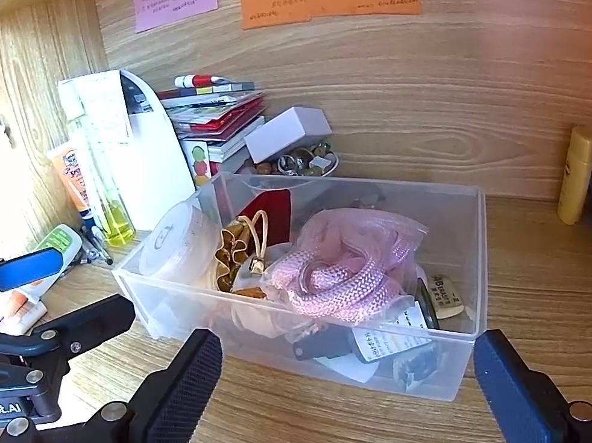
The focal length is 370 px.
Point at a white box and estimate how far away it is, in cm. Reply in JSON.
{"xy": [296, 127], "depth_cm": 36.6}
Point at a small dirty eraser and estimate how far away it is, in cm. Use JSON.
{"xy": [447, 301], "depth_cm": 28.6}
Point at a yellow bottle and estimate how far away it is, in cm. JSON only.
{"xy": [577, 171], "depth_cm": 31.9}
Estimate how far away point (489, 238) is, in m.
0.355
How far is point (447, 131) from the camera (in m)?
0.395
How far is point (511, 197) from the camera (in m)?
0.413
